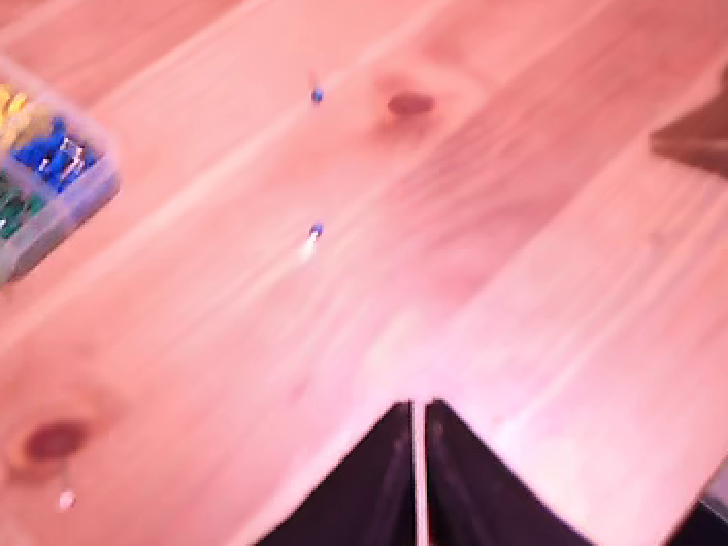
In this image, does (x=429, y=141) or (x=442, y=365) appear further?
(x=429, y=141)

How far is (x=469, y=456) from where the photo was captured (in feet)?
0.368

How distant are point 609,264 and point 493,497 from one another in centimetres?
21.0

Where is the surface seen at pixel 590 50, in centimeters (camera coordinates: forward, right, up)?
(33.9, 8.4, 8.2)

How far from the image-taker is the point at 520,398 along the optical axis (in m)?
0.277

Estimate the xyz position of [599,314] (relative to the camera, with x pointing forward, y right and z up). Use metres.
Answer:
(0.291, 0.074, -0.013)

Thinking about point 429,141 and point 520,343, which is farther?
point 429,141

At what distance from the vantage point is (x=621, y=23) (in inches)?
13.62

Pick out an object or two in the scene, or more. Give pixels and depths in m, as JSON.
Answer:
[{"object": "blue pin", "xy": [316, 95], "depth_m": 0.322}]

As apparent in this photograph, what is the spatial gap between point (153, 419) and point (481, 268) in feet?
0.358

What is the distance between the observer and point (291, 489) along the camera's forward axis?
26.1cm

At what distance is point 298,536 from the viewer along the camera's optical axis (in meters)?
0.095

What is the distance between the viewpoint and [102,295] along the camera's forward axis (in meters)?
0.284

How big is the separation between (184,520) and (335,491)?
16.4cm

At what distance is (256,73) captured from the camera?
32.4 cm

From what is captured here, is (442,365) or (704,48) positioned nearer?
(442,365)

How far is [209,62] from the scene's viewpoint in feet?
1.066

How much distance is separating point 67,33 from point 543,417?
20.8cm
